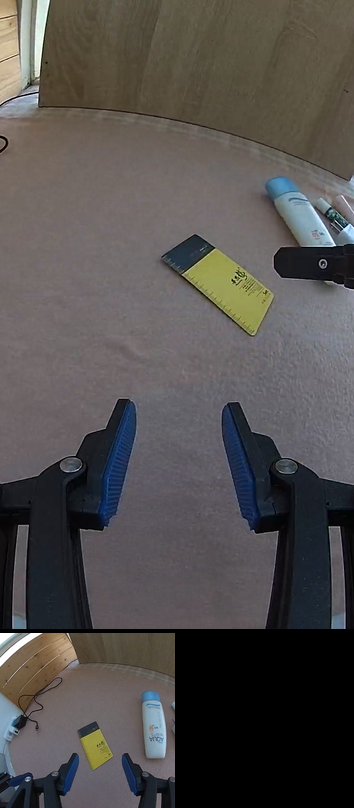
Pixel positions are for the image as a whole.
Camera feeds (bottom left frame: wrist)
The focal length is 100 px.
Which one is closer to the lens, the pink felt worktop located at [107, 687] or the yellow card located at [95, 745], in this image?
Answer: That would be the yellow card.
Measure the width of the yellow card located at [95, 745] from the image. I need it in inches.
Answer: Somewhere near 2.0 in.
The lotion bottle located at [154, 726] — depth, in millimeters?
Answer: Depth: 154 mm.
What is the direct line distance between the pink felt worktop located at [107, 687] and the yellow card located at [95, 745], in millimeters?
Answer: Around 172 mm.
